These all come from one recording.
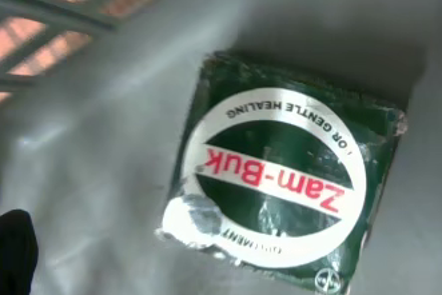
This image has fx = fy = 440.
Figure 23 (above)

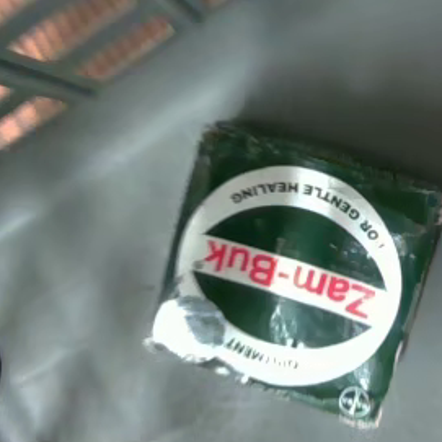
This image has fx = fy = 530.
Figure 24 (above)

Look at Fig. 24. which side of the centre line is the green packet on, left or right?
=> right
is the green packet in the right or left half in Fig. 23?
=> right
